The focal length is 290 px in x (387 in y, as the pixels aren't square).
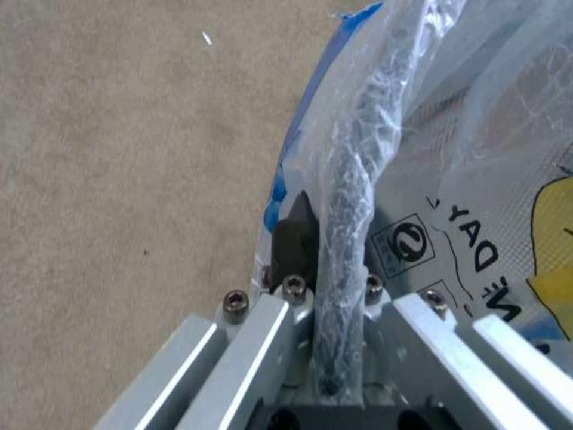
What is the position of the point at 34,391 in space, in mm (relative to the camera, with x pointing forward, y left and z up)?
(321, 281, -148)

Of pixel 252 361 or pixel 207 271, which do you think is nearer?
pixel 252 361

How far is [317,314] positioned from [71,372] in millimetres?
371

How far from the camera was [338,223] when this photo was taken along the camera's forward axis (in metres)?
0.100

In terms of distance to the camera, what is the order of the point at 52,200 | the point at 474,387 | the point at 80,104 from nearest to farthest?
1. the point at 474,387
2. the point at 52,200
3. the point at 80,104

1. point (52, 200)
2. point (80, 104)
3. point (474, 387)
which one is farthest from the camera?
point (80, 104)

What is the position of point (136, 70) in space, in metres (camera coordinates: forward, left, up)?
(0.500, 0.259, 0.190)

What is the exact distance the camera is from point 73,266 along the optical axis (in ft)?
1.224

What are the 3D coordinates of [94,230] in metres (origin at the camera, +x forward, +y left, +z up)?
(0.395, 0.264, -0.015)

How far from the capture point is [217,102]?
21.66 inches

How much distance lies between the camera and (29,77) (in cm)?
42.9

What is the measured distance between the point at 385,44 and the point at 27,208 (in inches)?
18.23

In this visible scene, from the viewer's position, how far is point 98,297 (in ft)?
1.221

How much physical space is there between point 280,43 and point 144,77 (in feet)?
1.071

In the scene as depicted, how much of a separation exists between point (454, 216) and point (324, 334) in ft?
0.553

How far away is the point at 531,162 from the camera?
19.4cm

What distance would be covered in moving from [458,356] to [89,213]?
1.496ft

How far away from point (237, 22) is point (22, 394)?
24.34 inches

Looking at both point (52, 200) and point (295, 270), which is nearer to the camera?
point (295, 270)

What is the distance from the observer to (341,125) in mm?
104

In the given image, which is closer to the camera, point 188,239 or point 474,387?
point 474,387

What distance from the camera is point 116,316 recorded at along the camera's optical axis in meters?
0.373

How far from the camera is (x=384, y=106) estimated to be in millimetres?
101
